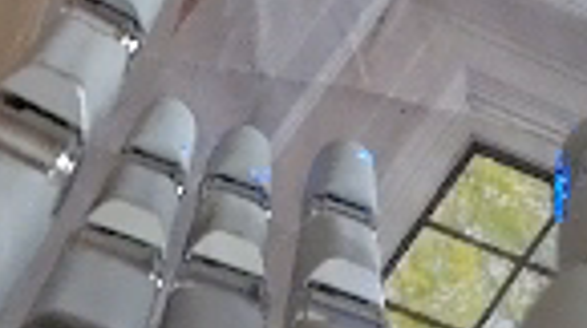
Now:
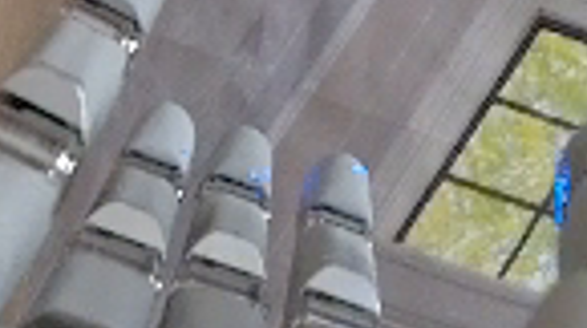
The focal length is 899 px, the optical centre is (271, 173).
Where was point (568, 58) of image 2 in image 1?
[501, 185]
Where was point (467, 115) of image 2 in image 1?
[397, 238]
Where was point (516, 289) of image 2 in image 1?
out of view
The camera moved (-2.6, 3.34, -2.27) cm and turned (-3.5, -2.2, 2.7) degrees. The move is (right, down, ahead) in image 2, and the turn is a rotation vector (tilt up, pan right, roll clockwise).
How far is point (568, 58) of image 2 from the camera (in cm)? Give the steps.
Same point in image 1: (501, 185)
Lens distortion: small, but non-square pixels can throw off triangulation
Estimated depth ≈ 57.7 cm
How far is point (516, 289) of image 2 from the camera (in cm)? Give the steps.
Same point in image 1: out of view, so can't triangulate
Estimated depth ≈ 61.3 cm
